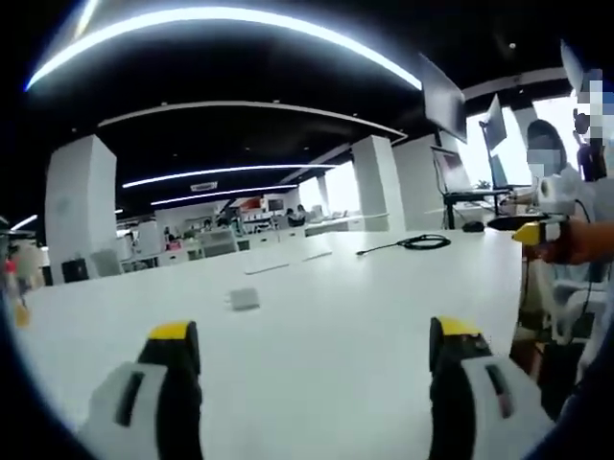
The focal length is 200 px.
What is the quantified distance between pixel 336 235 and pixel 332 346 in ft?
3.29

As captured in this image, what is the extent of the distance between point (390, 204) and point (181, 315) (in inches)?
186.51

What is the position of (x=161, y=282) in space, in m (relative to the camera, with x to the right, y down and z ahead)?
(-0.523, 0.187, 0.549)

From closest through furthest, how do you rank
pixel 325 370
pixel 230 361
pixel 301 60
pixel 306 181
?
pixel 325 370 < pixel 230 361 < pixel 301 60 < pixel 306 181

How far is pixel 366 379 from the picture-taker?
0.407 feet

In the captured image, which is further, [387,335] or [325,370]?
[387,335]

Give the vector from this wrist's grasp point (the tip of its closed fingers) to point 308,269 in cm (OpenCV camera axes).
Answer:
(-0.4, 5.6, 39.7)

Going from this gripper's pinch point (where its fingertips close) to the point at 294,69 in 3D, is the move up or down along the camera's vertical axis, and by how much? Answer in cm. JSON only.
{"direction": "up", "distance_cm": 213.2}

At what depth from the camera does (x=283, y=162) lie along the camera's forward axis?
5.46 m

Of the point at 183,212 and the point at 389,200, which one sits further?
the point at 183,212

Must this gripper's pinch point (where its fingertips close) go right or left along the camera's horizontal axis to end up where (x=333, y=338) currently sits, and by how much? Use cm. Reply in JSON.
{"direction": "right", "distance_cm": 2.7}

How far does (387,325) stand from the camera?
0.20 metres

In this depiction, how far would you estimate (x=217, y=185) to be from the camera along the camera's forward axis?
549.7cm

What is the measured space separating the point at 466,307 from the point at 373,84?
3.47m

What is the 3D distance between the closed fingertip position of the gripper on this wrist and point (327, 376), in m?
0.08

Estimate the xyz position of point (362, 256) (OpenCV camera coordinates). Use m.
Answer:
(0.146, 0.078, 0.562)

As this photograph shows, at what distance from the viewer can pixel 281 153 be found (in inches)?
191.45

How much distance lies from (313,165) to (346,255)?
5395 mm

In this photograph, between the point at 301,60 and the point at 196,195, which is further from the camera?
the point at 196,195

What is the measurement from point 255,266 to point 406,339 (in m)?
0.55

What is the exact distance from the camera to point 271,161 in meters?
5.20

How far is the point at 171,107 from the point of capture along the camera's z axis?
72.54 inches

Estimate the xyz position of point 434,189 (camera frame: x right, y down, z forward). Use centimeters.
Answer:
(299.4, -96.7, 420.1)

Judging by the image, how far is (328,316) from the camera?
25.1 centimetres

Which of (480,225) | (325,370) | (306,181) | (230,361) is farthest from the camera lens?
(306,181)

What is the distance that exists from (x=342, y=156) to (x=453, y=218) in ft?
16.88

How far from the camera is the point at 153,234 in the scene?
1878mm
